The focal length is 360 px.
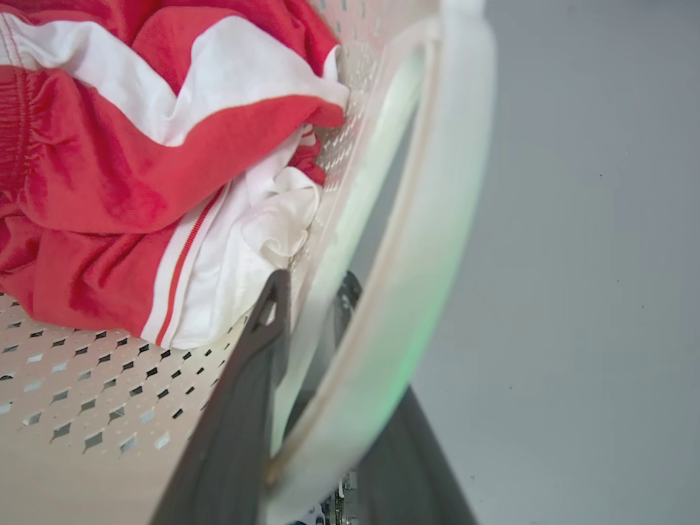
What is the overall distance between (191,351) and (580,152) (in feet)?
1.466

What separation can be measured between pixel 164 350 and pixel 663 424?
592mm

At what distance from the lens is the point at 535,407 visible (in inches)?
17.94

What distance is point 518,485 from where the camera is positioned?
468mm

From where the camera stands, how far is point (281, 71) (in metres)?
0.153

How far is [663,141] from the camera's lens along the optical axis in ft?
1.399

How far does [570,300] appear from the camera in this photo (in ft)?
1.467

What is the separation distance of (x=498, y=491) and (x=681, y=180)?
424 millimetres

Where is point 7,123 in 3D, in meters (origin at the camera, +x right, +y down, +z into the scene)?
(-0.161, -0.066, 0.146)

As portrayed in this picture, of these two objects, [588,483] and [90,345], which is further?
[588,483]

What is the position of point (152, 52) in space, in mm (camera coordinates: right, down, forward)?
(-101, -108, 170)

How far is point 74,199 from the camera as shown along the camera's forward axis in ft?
0.508

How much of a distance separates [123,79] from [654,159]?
0.523 meters

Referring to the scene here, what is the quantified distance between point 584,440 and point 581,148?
0.348m

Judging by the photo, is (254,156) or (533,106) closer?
(254,156)

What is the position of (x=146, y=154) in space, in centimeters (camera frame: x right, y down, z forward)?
(-9.4, -5.0, 15.5)

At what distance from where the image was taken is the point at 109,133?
0.156 m

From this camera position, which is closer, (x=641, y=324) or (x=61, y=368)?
(x=61, y=368)

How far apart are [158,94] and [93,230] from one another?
0.073 m

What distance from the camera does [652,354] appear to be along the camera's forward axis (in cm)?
46.5

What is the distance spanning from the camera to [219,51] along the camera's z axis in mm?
153
